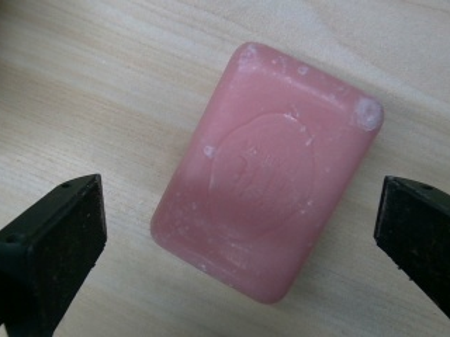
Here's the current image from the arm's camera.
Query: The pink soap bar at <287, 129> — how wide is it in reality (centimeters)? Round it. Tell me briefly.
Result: The real width of the pink soap bar at <287, 129> is roughly 5 cm.
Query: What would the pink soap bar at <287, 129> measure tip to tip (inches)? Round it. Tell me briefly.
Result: The object referred to as the pink soap bar at <287, 129> is roughly 3 in long.
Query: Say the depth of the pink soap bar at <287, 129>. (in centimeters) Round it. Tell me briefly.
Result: Looking through the camera, the pink soap bar at <287, 129> is about 9 cm away.
